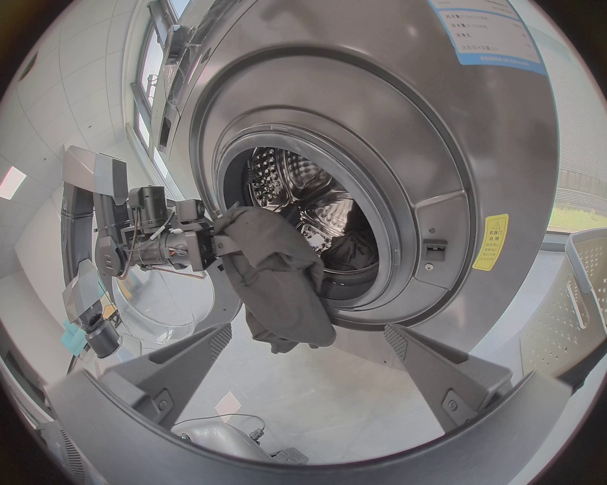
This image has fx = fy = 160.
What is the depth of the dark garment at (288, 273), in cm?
23.2
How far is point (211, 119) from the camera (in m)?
0.166
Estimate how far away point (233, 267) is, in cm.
22.1
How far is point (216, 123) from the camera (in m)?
0.167
